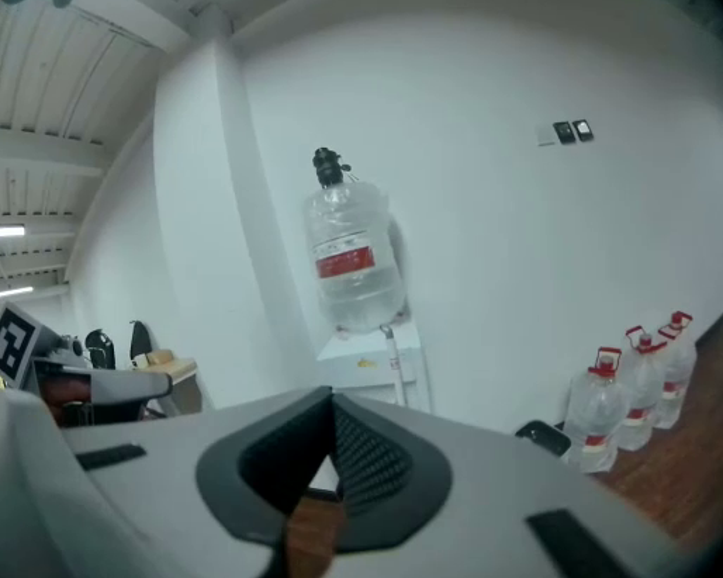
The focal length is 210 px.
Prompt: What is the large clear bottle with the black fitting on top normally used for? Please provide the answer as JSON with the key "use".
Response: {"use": "storing and dispensing drinking water"}

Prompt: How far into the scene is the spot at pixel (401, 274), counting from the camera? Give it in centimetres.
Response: Looks like 80.8 cm.

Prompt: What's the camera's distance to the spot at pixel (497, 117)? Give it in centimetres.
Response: That's 63.7 cm.

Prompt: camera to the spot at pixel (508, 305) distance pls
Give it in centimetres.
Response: Maybe 75.4 cm.

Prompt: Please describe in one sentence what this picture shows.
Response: The picture shows a white-walled room seen past a gripper, with a large clear water bottle on a white stand near a pillar, three clear jugs with red caps on a wooden floor to the right, and various items in the background on the left.

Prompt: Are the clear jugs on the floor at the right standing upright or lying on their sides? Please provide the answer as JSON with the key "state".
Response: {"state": "upright"}

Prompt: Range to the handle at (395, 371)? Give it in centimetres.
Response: Approximately 55.1 cm.

